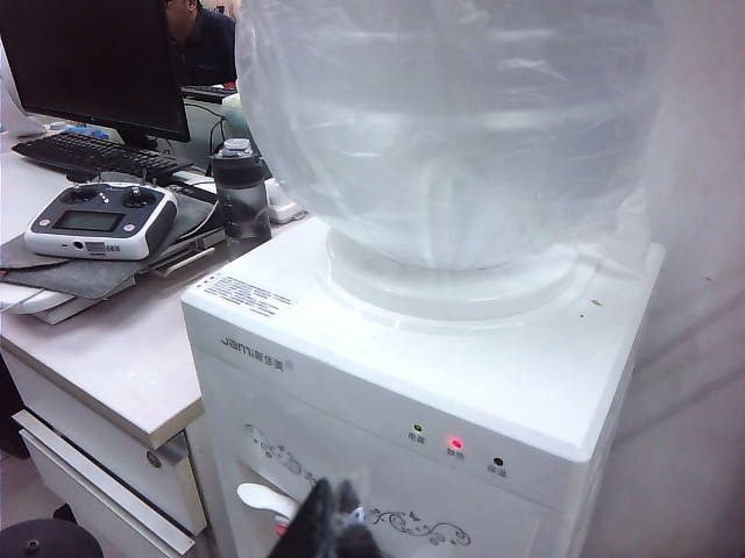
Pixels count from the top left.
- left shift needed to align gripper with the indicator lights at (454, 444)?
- no
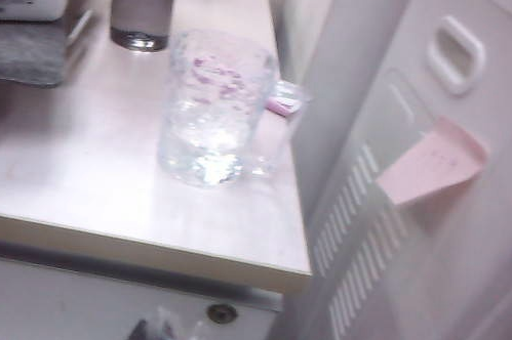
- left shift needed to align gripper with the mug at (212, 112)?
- no
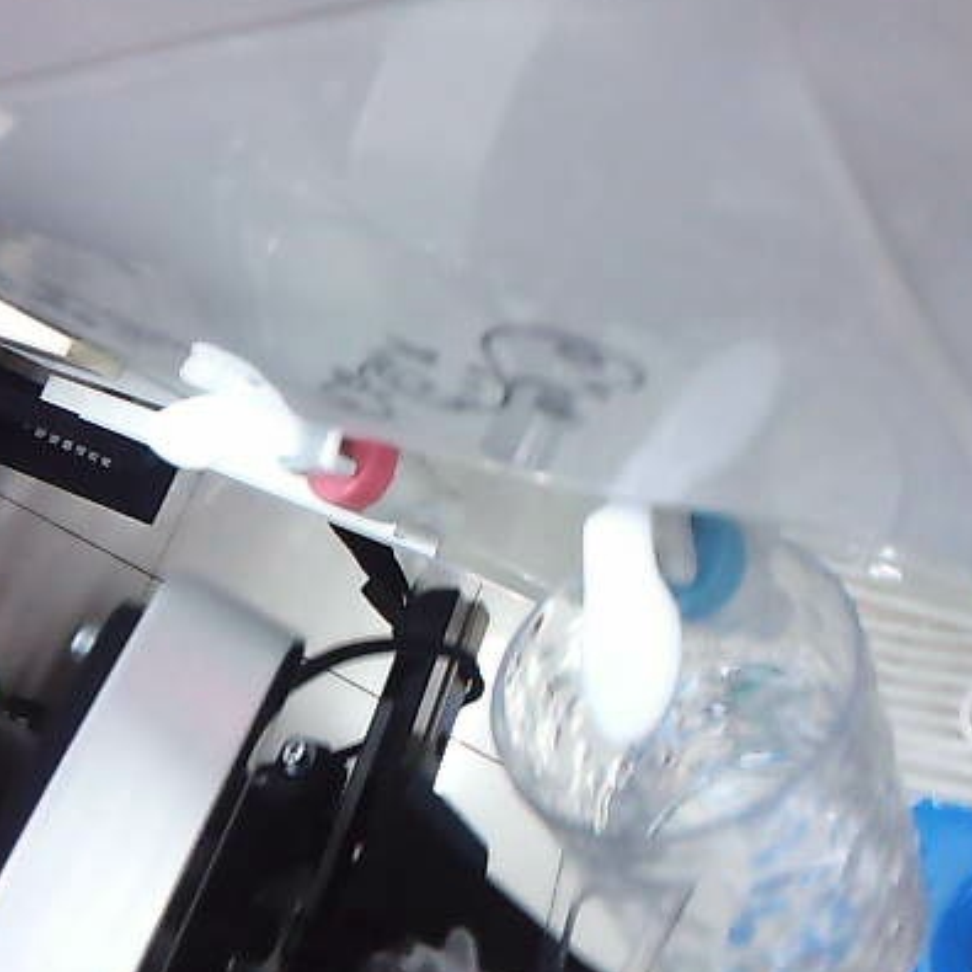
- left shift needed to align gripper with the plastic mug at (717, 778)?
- no
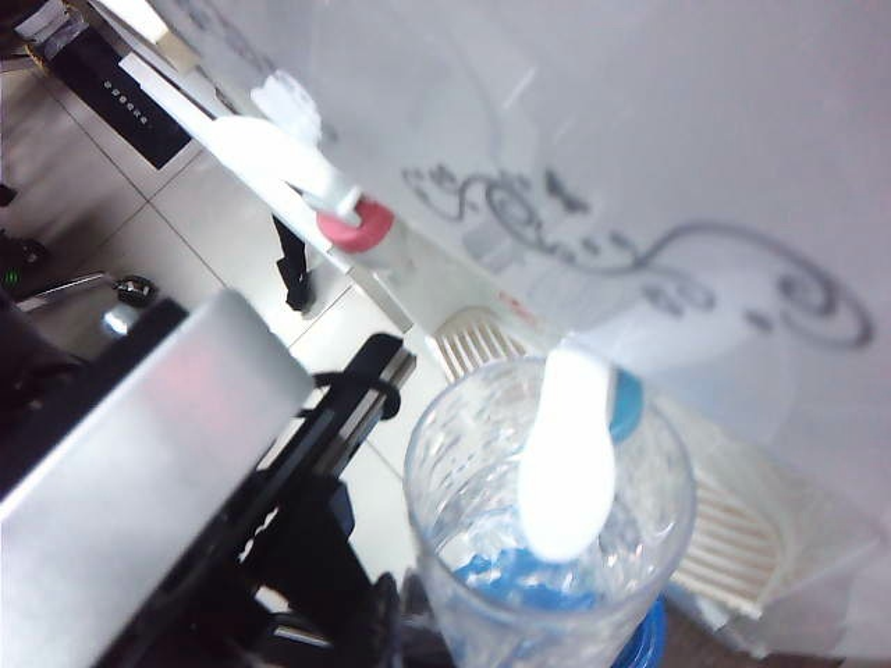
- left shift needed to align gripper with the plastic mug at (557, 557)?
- no
